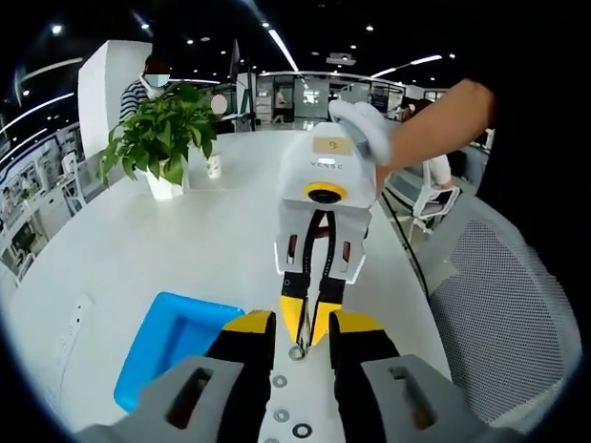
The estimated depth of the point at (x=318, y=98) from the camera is 512.3cm.
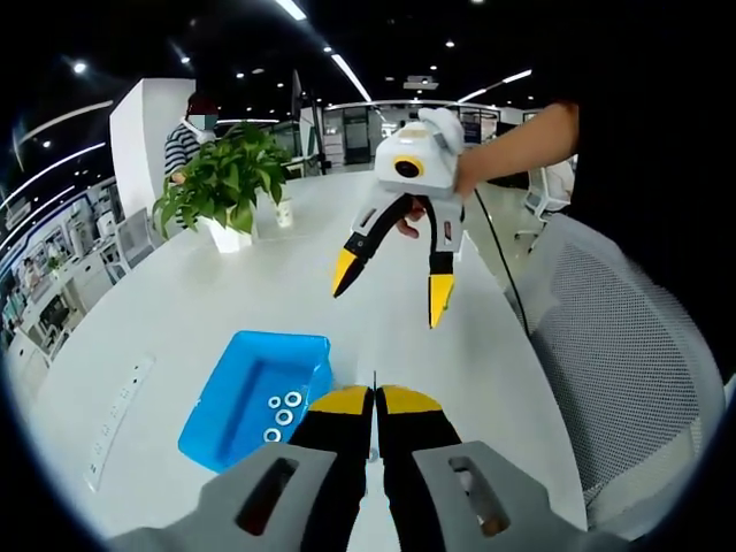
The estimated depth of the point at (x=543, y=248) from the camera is 30.1cm.
